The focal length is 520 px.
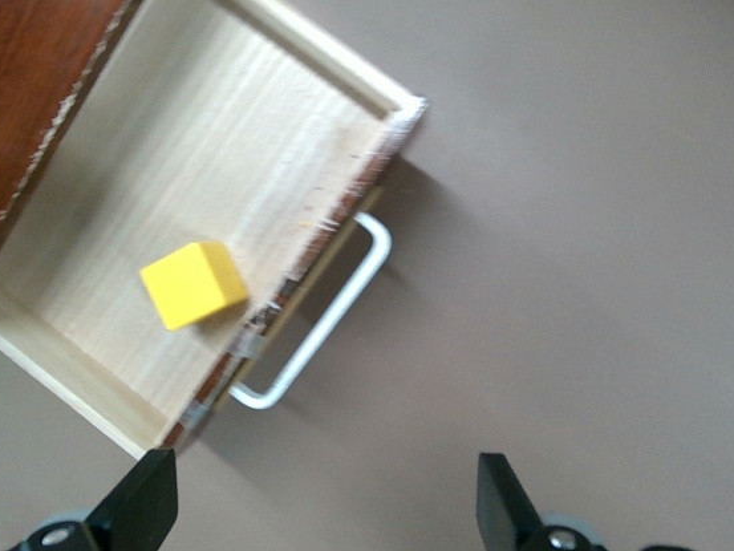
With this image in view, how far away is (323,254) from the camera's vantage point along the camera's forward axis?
1.123 feet

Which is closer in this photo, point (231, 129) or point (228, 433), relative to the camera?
point (231, 129)

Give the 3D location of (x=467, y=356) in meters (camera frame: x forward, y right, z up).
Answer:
(0.486, 0.095, -0.077)

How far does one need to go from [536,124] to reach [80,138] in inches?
15.43

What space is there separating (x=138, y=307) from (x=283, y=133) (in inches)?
7.22

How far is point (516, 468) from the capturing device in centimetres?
48.0

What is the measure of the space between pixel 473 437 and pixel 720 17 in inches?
16.92

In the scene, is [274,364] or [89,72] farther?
[274,364]

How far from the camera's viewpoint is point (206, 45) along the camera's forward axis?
39.2 centimetres

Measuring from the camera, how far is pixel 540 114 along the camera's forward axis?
1.537ft

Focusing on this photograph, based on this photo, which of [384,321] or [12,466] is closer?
[384,321]

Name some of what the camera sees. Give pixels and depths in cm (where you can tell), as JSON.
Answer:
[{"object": "block", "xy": [195, 284], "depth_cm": 35.7}, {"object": "handle", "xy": [320, 323]}]

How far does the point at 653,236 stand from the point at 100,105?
48.0cm

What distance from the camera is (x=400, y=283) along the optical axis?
49.6 centimetres

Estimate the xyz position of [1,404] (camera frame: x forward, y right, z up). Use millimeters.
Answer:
(583, -420, -148)

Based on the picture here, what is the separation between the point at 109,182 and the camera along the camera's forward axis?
411 millimetres

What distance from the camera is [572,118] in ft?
1.522

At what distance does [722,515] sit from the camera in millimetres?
449
